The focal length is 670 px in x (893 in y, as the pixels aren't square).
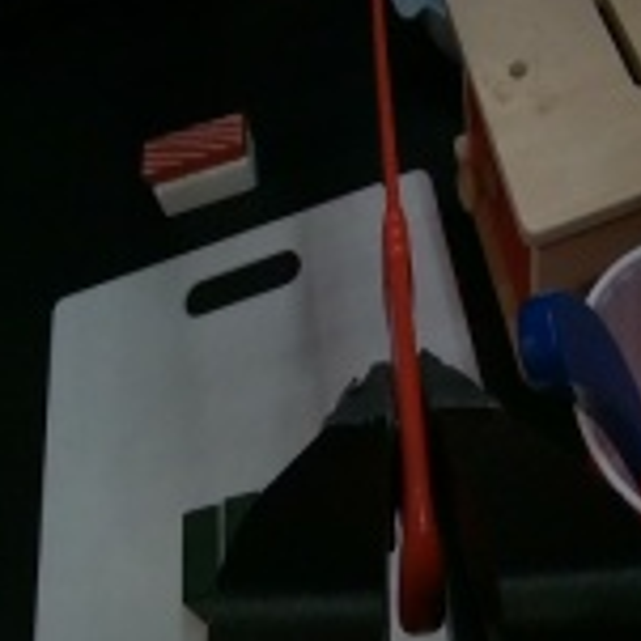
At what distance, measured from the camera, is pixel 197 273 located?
1.551 feet

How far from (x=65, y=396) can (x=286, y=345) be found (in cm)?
15.1

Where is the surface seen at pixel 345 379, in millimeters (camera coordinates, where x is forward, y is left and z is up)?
(411, -16, -27)

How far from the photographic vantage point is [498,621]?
0.246ft

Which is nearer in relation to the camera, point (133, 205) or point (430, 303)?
point (430, 303)

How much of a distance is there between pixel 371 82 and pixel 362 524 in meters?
0.458

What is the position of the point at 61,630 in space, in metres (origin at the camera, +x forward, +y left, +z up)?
(0.386, 0.146, -0.131)

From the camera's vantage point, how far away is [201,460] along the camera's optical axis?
41.1cm

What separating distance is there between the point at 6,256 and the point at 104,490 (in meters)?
0.189

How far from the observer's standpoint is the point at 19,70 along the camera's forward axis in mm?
620

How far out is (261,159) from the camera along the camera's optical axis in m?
0.505

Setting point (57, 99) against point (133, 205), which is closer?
point (133, 205)

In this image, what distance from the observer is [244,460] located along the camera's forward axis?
404mm

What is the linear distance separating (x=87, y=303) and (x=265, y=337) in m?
0.139

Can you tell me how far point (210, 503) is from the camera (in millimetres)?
398

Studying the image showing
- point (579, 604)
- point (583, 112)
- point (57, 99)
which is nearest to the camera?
point (579, 604)

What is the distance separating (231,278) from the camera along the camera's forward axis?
0.464 metres

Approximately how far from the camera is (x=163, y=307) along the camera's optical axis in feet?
1.533

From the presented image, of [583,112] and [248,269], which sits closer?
[583,112]

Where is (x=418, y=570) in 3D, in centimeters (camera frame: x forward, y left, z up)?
(9.8, -1.5, -2.8)

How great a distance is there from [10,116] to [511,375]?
46.1 centimetres

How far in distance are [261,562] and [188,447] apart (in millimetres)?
348

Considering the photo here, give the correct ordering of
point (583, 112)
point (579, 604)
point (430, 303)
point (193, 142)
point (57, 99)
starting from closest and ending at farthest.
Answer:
1. point (579, 604)
2. point (583, 112)
3. point (430, 303)
4. point (193, 142)
5. point (57, 99)
